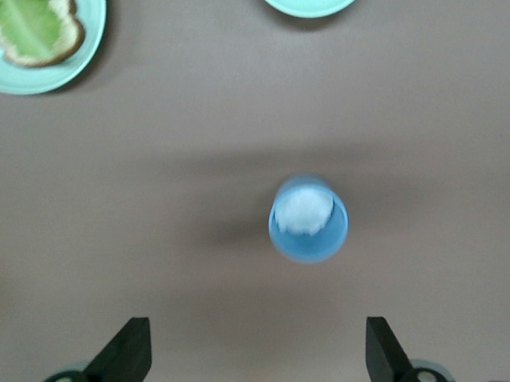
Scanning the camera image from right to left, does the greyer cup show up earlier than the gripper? yes
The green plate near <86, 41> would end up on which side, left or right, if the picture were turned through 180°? right
